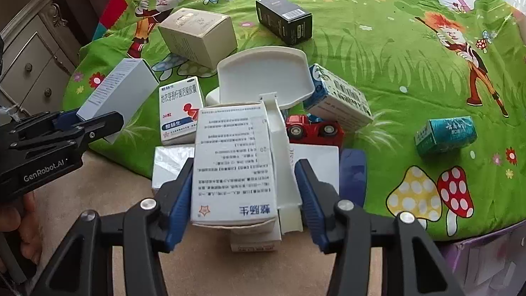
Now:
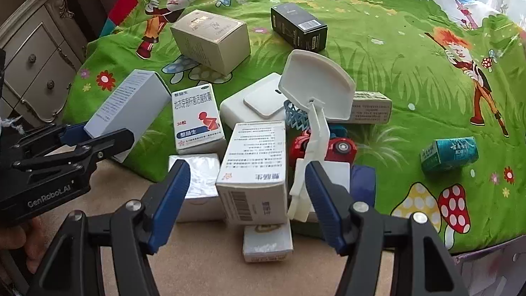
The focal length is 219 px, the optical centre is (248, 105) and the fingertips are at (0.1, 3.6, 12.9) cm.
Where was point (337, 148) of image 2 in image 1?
[323, 131]
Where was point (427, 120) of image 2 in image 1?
[421, 103]
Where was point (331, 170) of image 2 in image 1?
[318, 156]
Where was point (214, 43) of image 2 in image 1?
[199, 37]
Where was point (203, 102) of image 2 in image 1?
[188, 95]
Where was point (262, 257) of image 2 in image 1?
[249, 248]
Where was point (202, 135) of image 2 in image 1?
[186, 126]
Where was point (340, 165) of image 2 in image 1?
[327, 149]
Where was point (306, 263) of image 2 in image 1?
[295, 252]
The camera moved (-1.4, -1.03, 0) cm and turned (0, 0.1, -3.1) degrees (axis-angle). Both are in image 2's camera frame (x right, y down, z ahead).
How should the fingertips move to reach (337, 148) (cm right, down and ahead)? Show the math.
In image 1: (323, 131)
Lens distortion: too large to triangulate
Depth: about 15.5 cm
Right of the camera: about 6.9 cm
Down from the camera: about 3.3 cm
From the fingertips = (right, down, depth) - fingertips = (6.9, 3.3, 15.5) - (0.1, 3.6, 12.9) = (6.8, -0.3, 2.6) cm
Between the fingers? no
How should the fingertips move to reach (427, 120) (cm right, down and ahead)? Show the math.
In image 1: (421, 103)
Lens distortion: too large to triangulate
Depth: about 19.2 cm
Right of the camera: about 21.2 cm
Down from the camera: about 1.8 cm
From the fingertips = (right, down, depth) - fingertips = (21.2, 1.8, 19.2) - (0.1, 3.6, 12.9) = (21.1, -1.8, 6.3) cm
Between the fingers? no
